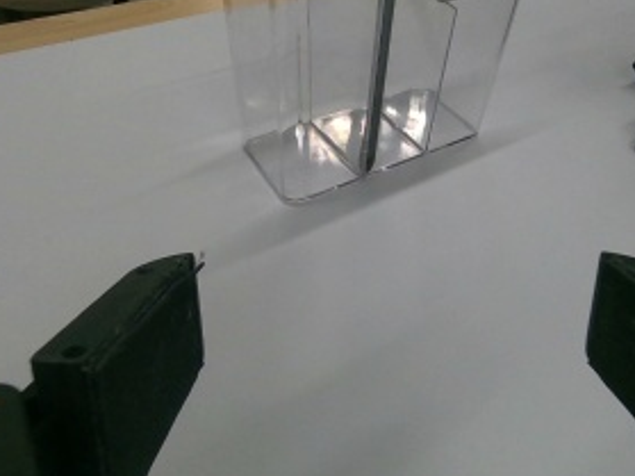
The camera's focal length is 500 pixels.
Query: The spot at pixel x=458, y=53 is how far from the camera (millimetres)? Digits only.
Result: 229
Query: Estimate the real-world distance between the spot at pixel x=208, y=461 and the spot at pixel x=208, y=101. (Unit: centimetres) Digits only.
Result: 21.3
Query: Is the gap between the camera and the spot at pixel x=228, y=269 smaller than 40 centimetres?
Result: Yes
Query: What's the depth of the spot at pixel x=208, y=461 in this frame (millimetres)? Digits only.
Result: 162
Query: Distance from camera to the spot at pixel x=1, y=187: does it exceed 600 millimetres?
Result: No
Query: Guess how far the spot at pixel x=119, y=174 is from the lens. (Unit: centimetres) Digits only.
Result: 25.9
